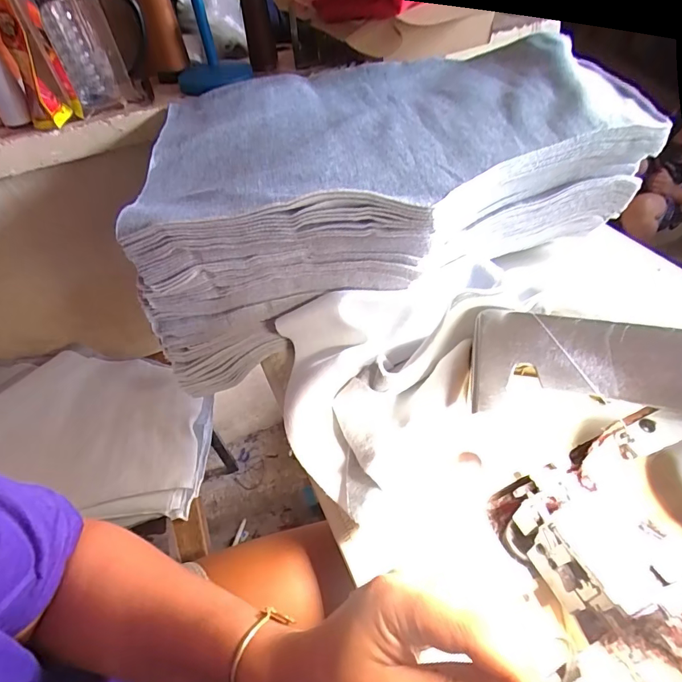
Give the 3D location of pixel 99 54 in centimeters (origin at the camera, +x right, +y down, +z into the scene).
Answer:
(-31.2, -37.1, 55.2)

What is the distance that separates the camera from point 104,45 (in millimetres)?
531

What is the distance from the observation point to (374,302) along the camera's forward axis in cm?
43.4

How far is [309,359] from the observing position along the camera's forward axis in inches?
17.82

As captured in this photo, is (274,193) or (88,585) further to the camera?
(274,193)

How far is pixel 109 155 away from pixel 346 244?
16.80 inches

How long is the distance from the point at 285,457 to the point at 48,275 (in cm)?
73.6

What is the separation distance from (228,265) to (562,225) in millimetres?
404

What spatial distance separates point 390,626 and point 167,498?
524 mm

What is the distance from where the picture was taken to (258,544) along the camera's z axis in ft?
1.560

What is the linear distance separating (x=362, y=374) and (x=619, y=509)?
22.0 cm

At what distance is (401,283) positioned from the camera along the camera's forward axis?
43.2cm

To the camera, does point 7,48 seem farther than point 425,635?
Yes

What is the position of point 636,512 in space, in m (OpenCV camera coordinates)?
(0.171, 0.099, 0.246)

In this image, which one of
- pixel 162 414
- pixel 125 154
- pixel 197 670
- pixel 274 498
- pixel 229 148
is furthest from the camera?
pixel 274 498

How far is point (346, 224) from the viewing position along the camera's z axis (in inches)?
14.73

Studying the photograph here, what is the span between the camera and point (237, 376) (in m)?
0.520

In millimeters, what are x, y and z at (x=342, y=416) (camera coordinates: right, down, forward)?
(1, 72, 406)

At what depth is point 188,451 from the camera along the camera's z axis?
0.669 meters

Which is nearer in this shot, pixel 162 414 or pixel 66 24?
pixel 66 24

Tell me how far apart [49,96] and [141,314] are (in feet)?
1.150

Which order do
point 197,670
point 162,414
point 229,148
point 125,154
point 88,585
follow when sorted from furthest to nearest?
point 162,414, point 125,154, point 229,148, point 88,585, point 197,670

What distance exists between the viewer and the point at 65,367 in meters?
0.767
